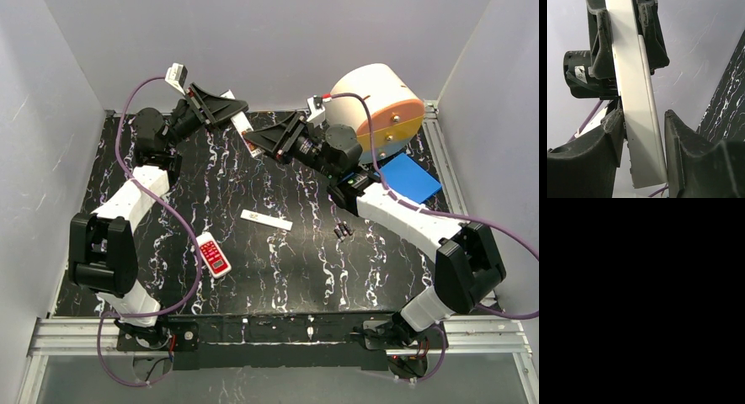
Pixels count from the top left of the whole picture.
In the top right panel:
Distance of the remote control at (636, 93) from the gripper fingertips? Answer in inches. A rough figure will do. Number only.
1

